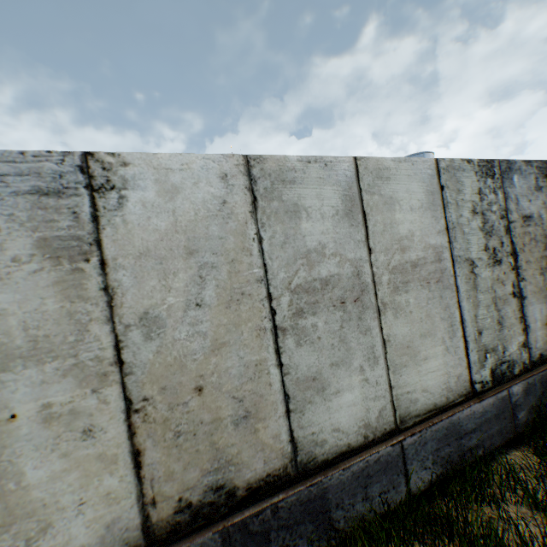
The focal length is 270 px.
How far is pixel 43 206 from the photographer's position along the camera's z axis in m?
1.88

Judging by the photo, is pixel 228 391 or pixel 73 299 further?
pixel 228 391

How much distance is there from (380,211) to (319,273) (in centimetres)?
104

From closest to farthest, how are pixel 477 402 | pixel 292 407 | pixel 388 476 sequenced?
pixel 292 407 → pixel 388 476 → pixel 477 402

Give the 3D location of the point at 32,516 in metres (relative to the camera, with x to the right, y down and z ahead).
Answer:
(-1.56, 1.57, 1.76)

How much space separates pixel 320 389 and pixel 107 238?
7.26 ft

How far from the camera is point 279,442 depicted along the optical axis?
2.40 metres

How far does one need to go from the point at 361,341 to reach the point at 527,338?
284cm

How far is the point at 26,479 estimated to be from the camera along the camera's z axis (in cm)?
177

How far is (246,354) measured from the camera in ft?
7.68

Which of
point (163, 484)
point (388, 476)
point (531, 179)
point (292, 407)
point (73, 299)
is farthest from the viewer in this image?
point (531, 179)

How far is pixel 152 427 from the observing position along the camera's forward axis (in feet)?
6.72

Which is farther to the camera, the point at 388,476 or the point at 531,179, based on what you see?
the point at 531,179

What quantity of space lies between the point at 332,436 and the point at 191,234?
88.9 inches

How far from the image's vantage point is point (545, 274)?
4.06 meters

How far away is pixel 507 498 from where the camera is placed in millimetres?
2803

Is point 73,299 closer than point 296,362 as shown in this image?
Yes

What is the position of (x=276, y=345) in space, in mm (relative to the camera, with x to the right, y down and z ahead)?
(27, 645, 2443)

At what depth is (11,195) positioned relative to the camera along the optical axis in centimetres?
182

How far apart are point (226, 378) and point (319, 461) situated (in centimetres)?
122

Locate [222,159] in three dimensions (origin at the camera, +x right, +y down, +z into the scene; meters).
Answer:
(-0.44, -0.98, 2.36)

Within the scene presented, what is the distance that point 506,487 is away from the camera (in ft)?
9.69

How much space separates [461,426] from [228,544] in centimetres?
277
